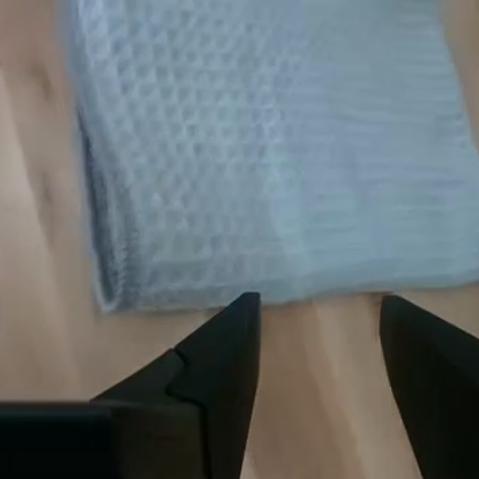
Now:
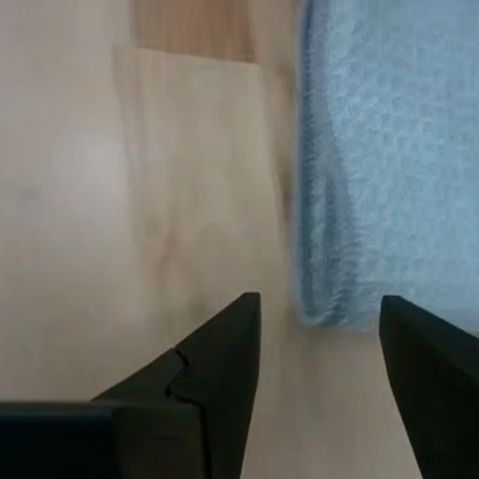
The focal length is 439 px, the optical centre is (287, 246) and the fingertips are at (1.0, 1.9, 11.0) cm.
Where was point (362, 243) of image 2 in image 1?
[144, 229]
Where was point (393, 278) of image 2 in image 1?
[186, 257]
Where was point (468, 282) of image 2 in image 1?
[282, 251]
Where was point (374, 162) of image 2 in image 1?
[158, 152]
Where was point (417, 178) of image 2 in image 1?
[214, 161]
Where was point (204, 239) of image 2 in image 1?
out of view
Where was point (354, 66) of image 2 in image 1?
[123, 64]
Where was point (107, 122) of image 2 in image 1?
out of view
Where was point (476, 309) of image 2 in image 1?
[297, 275]
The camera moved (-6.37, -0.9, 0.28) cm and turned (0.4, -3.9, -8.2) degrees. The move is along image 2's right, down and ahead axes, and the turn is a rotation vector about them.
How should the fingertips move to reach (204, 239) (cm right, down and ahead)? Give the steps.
Match in image 1: out of view, so can't triangulate
Estimated depth: about 12.4 cm
Right of the camera = (x - centre x) * depth / focal length = (204 - 287) * 12.4 / 439 = -2.3 cm
Down from the camera = (y - centre y) * depth / focal length = (239 - 246) * 12.4 / 439 = -0.2 cm
Offset = (right, down, depth) - fingertips = (-2.3, -0.2, 12.4) - (1.0, 1.9, 11.0) = (-3.3, -2.1, 1.4) cm
Would closing now pinch that exact spot? no
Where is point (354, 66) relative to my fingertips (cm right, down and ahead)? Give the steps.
Match in image 1: (123, 64)
Lens distortion: small
Corrected for the turn = (123, 64) rotated by (-0.4, 3.9, 8.2) degrees = (183, 52)
Shift in x = 183 - 354 = -171 px
Pixels from centre = 183 - 287 = -104 px
Depth = (focal length * move right - pixels from centre * move ahead) / shift = (439 * (-6.37) - (-104) * 0.28) / (-171) = (-2796.43 - (-29.12)) / (-171) = -2767.31 / (-171) = 16.2 cm
Right of the camera = (x - centre x) * depth / focal length = (354 - 287) * 16.2 / 439 = 2.5 cm
Down from the camera = (y - centre y) * depth / focal length = (66 - 246) * 16.2 / 439 = -6.6 cm
Offset = (right, down, depth) - fingertips = (2.5, -6.6, 16.2) - (1.0, 1.9, 11.0) = (1.5, -8.5, 5.2) cm
Would closing now pinch that exact spot? no
